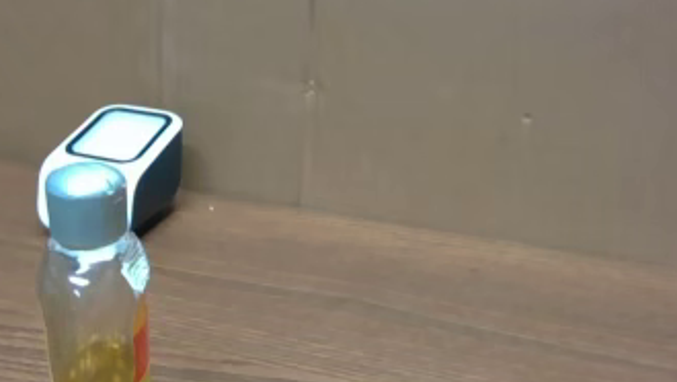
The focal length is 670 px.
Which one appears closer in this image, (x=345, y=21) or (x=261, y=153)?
(x=345, y=21)

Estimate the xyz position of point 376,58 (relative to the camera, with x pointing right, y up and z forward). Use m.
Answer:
(0.032, 0.116, 0.599)

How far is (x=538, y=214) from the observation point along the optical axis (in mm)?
615

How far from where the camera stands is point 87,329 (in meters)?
0.26

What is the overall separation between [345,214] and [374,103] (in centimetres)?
11.2

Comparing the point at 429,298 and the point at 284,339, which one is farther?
the point at 429,298

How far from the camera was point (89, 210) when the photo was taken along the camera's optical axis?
0.816ft

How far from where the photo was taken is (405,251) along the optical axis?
590mm

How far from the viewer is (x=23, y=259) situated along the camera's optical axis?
1.678 feet

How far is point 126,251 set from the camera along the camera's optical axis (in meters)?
0.26

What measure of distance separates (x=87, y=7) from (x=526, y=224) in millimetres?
465

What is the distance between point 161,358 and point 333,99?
0.30 m

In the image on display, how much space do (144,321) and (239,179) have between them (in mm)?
394

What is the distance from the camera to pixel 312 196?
655 mm

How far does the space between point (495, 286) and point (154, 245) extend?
0.28 metres

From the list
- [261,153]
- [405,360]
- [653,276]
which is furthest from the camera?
[261,153]

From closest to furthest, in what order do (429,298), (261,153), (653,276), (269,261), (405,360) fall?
(405,360) < (429,298) < (269,261) < (653,276) < (261,153)

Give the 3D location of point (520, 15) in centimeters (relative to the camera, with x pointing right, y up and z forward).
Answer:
(14.7, 14.2, 56.4)

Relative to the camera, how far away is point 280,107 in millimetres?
632

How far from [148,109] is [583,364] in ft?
1.38

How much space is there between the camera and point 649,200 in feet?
1.94

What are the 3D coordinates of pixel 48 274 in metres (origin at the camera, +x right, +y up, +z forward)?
(-0.117, -0.033, 0.258)

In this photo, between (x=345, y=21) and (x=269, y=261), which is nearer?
(x=269, y=261)
